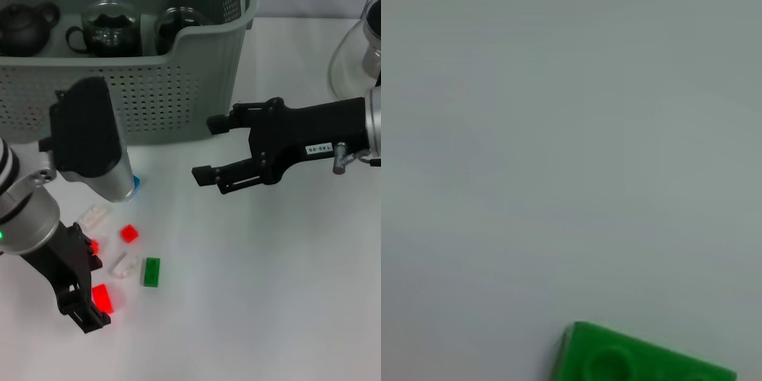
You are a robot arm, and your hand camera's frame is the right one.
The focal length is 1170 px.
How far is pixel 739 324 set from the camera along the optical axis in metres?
0.227

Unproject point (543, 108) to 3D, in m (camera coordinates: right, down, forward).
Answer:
(-0.005, -0.016, 0.230)

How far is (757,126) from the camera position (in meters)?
0.237

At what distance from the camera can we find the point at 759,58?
24.1 cm

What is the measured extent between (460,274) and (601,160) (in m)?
0.036

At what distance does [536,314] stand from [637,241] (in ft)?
0.081

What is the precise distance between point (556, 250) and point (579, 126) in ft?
0.084

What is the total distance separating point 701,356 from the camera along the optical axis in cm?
22.4

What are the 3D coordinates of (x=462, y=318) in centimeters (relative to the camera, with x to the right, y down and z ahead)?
(-2.0, 2.4, 21.8)

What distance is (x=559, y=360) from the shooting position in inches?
8.38

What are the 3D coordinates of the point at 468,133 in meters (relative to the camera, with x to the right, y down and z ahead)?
(-0.020, -0.011, 0.226)

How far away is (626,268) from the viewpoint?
0.740ft

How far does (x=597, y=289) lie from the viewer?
0.223m

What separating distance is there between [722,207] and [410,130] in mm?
63

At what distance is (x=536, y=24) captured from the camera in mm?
234

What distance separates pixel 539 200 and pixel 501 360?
0.103ft

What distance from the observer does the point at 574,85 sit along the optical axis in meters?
0.232

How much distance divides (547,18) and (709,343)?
7.2cm
